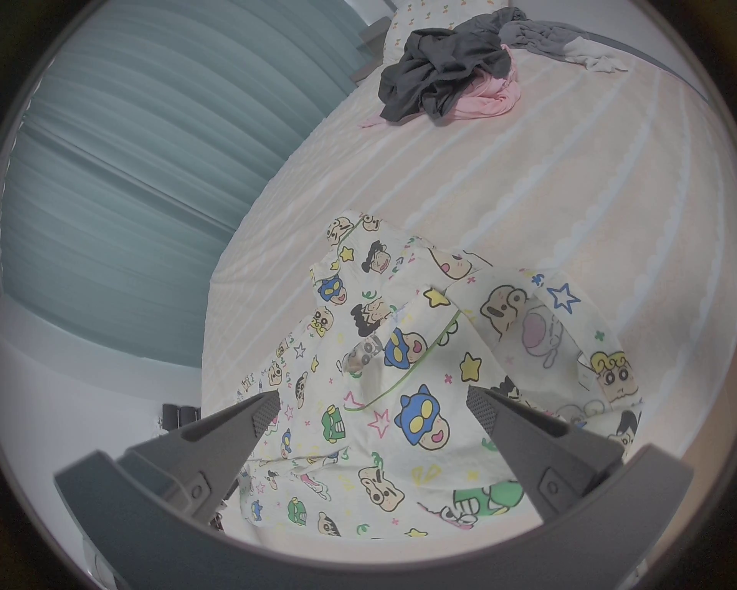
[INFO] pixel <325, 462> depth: 8 inches
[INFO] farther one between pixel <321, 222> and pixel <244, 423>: Pixel <321, 222>
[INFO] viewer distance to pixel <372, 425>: 7 inches
